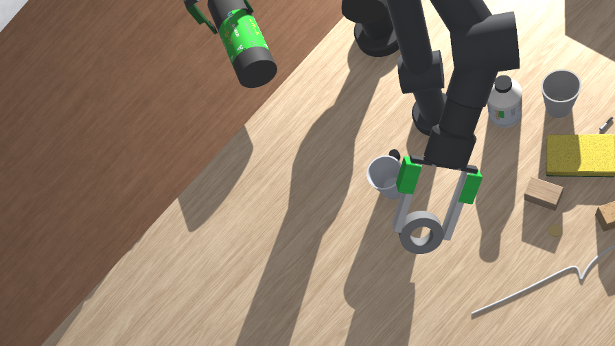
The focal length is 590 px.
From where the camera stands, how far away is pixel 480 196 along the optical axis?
3.723 feet

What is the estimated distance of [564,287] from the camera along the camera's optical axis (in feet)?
3.383

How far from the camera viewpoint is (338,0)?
2396 mm

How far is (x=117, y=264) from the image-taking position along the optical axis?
1356mm

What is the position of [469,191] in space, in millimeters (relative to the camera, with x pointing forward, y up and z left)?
(786, -24, -217)

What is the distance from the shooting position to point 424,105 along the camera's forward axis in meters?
1.121

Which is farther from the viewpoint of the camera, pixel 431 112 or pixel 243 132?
pixel 243 132

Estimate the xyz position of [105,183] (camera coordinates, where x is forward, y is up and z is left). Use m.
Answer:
(2.463, -0.044, 0.845)

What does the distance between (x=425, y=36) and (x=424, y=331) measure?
1.734 feet

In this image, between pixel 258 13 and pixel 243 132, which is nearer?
pixel 243 132

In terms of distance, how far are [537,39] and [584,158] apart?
28.5 cm

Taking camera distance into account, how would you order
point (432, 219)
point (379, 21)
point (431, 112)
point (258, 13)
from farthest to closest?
point (258, 13) > point (379, 21) > point (431, 112) > point (432, 219)

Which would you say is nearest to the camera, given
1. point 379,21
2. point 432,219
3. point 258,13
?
point 432,219

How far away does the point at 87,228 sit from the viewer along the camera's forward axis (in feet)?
7.912

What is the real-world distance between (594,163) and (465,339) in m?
0.392

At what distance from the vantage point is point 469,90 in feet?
2.317

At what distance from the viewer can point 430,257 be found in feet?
3.696

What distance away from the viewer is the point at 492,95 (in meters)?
1.088

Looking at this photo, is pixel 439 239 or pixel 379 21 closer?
pixel 439 239

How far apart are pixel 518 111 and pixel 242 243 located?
0.622 meters

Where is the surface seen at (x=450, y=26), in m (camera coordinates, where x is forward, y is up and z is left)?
(0.695, 0.173, -0.169)

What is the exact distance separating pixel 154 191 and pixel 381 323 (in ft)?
4.840

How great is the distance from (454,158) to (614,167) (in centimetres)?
46.0
